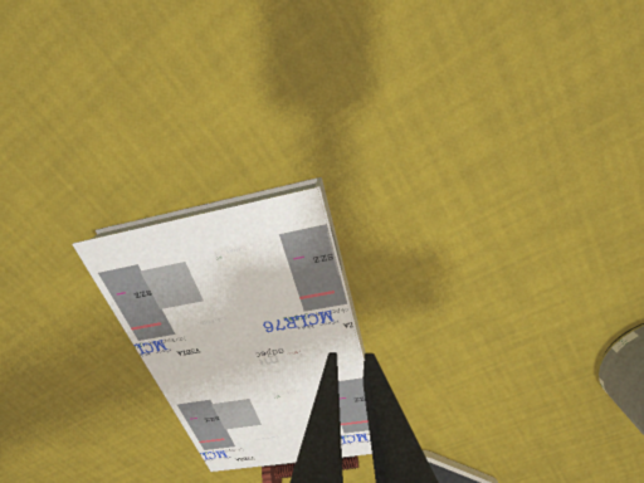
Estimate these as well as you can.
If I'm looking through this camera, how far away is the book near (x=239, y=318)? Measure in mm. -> 176 millimeters
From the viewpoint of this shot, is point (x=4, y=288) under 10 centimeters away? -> no
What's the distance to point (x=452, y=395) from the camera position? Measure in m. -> 0.216 meters
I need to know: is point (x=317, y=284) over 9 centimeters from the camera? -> yes
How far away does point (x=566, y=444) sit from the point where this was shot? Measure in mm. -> 231 millimeters
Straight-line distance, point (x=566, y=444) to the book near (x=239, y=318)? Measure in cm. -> 24.1 centimeters
